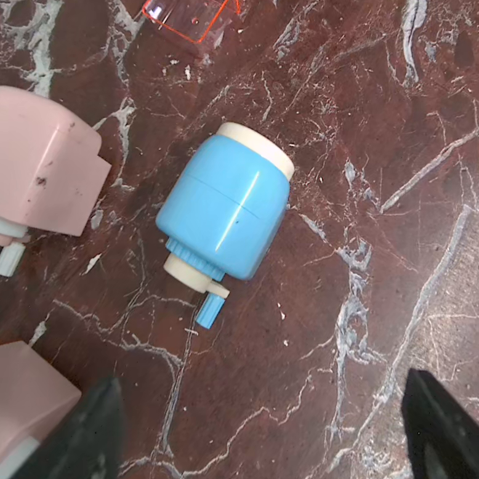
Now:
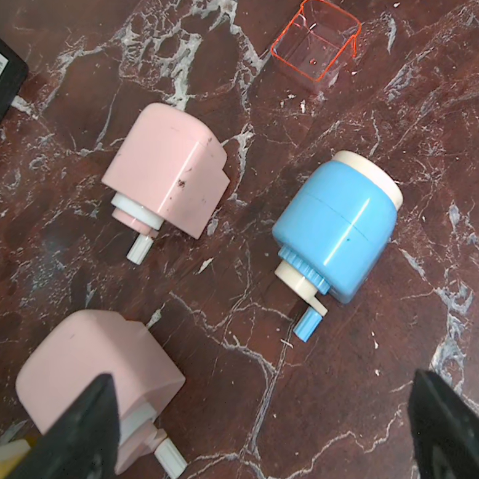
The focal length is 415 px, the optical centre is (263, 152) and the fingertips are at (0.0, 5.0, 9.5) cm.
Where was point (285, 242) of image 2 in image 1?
[170, 235]
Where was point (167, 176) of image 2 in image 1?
[21, 175]
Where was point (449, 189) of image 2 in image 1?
[344, 146]
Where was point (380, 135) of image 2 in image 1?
[272, 97]
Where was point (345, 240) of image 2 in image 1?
[235, 223]
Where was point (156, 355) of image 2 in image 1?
[42, 376]
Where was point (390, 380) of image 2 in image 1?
[298, 348]
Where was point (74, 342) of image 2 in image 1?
out of view
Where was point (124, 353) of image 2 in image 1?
out of view
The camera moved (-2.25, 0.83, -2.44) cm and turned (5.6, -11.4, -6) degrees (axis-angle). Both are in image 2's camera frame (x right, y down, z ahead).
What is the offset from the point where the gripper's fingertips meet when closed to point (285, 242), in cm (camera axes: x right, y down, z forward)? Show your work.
In image 1: (170, 235)
Lens distortion: small
Corrected for the turn = (170, 235) rotated by (-5.6, 11.4, 6) degrees = (243, 269)
Shift in x = 243 - 285 = -42 px
Pixels from centre = 243 - 263 = -20 px
Depth = (focal length * move right - pixels from centre * move ahead) / shift = (415 * (-2.25) - (-20) * (-2.44)) / (-42) = (-933.75 - 48.8) / (-42) = -982.55 / (-42) = 23.4 cm
Right of the camera ~ 1.2 cm
Down from the camera ~ 4.8 cm
Offset = (right, down, depth) - fingertips = (1.2, 4.8, 23.4) - (0.0, 5.0, 9.5) = (1.2, -0.2, 13.9) cm
Would the fingertips close on that exact spot? no
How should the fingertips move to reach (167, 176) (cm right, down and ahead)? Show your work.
In image 1: (21, 175)
Lens distortion: small
Corrected for the turn = (21, 175) rotated by (-5.6, 11.4, 6) degrees = (117, 193)
Shift in x = 117 - 167 = -50 px
Pixels from centre = 117 - 263 = -146 px
Depth = (focal length * move right - pixels from centre * move ahead) / shift = (415 * (-2.25) - (-146) * (-2.44)) / (-50) = (-933.75 - 356.24) / (-50) = -1289.99 / (-50) = 25.8 cm
Right of the camera = (x - centre x) * depth / focal length = (167 - 263) * 25.8 / 415 = -6.0 cm
Down from the camera = (y - centre y) * depth / focal length = (176 - 152) * 25.8 / 415 = 1.5 cm
Offset = (right, down, depth) - fingertips = (-6.0, 1.5, 25.8) - (0.0, 5.0, 9.5) = (-6.0, -3.5, 16.3) cm
Would the fingertips close on that exact spot? no
